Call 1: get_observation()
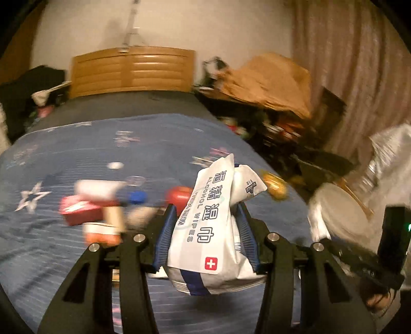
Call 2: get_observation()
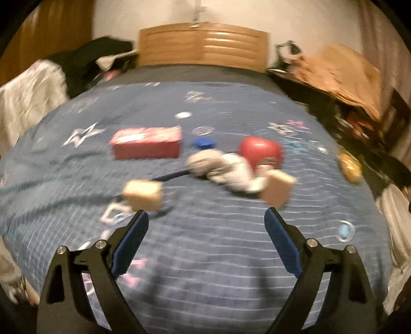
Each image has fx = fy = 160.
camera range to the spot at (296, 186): 10 in
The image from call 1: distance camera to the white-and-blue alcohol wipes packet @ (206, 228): 4 in
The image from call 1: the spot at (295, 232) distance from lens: 11 in
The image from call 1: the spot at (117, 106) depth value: 37 in
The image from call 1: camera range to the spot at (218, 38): 53 in
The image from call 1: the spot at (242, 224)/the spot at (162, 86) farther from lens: the spot at (162, 86)
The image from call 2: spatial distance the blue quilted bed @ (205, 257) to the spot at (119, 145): 9 in
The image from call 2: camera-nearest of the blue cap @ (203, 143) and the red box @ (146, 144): the red box
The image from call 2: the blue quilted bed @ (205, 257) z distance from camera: 6 in
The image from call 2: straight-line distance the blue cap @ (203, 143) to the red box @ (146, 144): 4 in
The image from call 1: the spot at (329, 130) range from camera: 45 in
